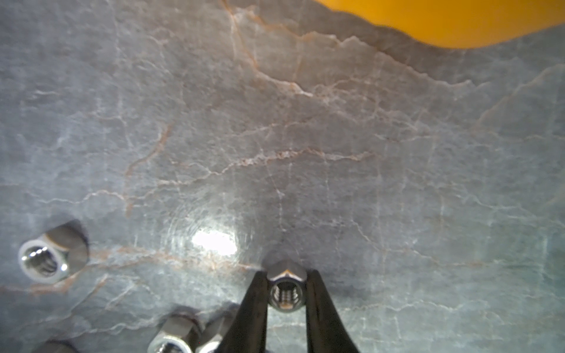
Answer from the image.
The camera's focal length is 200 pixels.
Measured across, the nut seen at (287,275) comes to 1.6 cm.
